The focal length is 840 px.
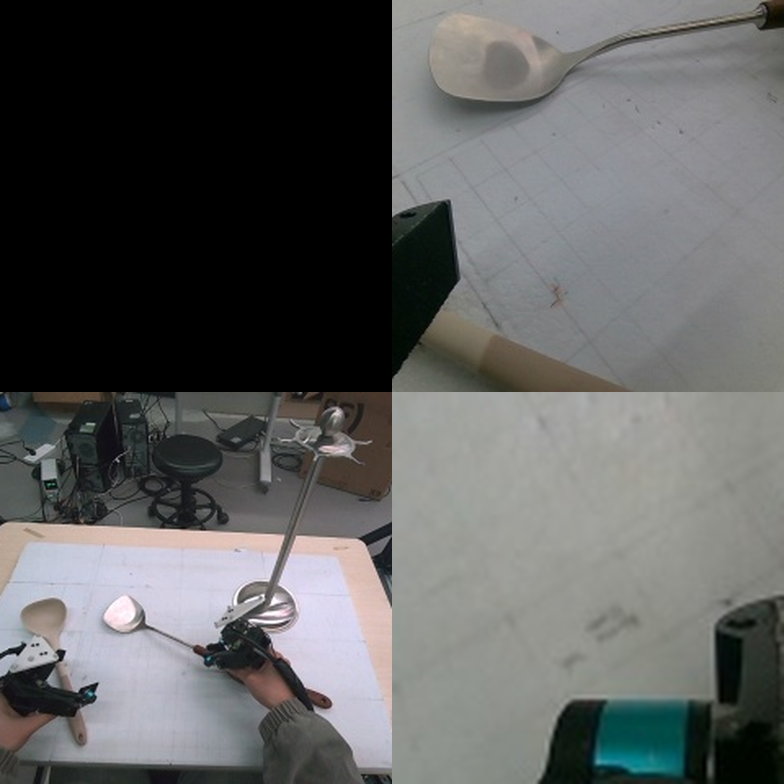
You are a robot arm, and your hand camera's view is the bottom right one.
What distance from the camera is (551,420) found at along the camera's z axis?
6.81 inches

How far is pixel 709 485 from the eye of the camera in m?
0.154

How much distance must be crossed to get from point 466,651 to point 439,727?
1.4cm

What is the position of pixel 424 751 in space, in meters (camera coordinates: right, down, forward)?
(-0.027, 0.028, 0.151)

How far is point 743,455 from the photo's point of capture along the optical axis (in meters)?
0.155

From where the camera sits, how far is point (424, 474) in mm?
177

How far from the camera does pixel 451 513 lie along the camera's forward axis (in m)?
0.171

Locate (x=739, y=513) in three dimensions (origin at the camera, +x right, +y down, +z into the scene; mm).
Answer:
(27, -14, 150)

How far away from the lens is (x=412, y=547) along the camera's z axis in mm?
170

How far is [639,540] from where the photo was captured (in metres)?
0.154

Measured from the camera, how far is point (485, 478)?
172mm

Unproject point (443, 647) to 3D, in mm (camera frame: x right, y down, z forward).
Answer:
(-25, 11, 159)

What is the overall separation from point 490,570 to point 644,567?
2.9 cm

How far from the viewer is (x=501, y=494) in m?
0.169
